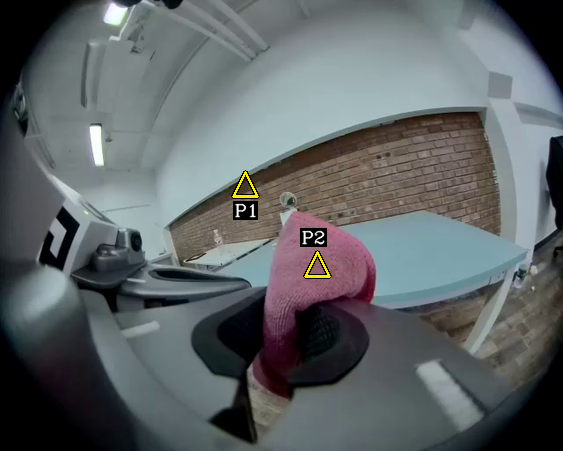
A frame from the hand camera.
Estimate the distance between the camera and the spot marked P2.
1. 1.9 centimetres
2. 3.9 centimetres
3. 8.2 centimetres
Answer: 3
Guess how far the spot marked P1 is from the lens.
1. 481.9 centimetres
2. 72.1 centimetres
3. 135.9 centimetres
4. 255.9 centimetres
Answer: 3
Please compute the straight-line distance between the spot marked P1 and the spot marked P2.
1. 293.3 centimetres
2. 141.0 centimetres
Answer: 2
